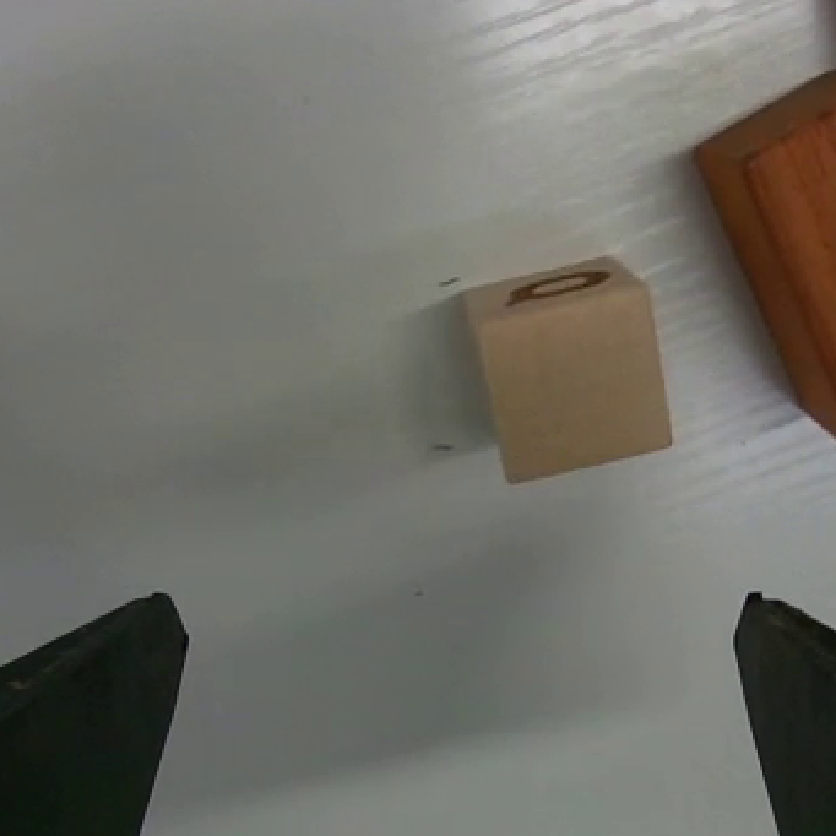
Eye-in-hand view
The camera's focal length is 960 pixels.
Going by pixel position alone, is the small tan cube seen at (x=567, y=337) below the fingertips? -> no
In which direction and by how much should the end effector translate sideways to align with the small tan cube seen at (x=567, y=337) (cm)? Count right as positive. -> 1.9
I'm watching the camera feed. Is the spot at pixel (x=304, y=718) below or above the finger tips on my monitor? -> below
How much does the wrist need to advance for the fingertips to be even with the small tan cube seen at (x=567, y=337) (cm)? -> 4.1
